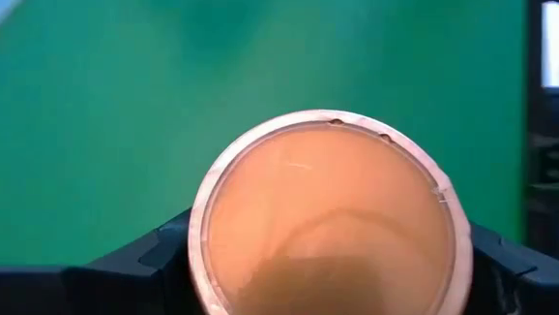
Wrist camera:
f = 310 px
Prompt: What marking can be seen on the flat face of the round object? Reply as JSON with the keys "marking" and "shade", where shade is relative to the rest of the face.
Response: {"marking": "curved arc", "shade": "darker"}

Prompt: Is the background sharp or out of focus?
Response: The background is blurry and out of focus.

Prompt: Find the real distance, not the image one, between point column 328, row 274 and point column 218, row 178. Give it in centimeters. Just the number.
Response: 3.7

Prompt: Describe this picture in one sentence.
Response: A round, orange-tan object with a pale pinkish rim is seen close up between black gripper parts, with a blurry green surface behind it.

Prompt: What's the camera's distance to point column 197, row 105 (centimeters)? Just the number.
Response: 31.1

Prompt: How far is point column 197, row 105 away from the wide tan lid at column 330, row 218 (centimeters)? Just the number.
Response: 25.7

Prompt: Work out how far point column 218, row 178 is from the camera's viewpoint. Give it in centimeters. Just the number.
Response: 7.9

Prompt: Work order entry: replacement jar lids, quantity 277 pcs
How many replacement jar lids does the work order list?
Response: The work order lists 277 pcs of replacement jar lids.

